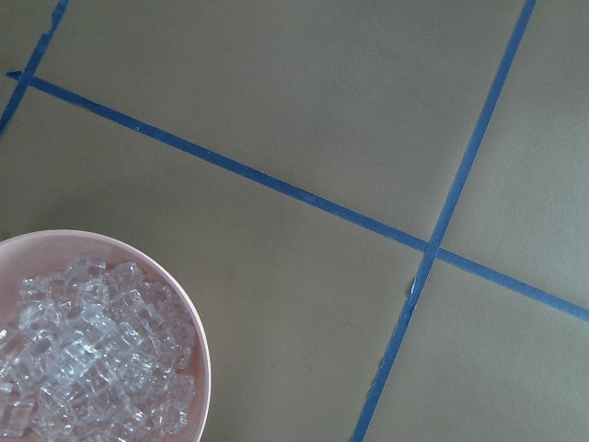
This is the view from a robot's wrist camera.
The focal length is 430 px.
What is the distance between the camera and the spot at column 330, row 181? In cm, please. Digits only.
38.9

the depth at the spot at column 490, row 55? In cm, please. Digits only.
40.3

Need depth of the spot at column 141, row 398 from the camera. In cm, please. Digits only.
33.0

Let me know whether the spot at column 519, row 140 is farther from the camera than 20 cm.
yes

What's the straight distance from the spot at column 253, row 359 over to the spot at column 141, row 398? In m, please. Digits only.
0.095

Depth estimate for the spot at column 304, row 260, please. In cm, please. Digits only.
38.3

